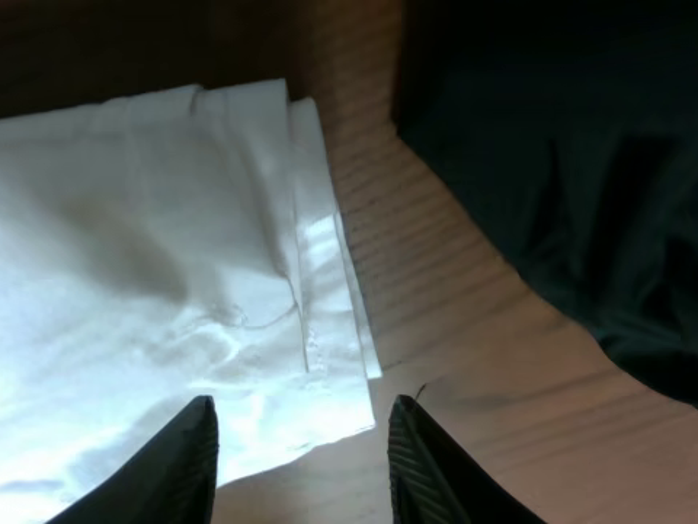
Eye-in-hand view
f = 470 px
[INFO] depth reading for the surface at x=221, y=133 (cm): 10.5
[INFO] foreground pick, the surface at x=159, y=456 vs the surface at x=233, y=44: surface at x=159, y=456
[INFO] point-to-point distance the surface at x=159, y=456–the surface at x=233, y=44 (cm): 8.7
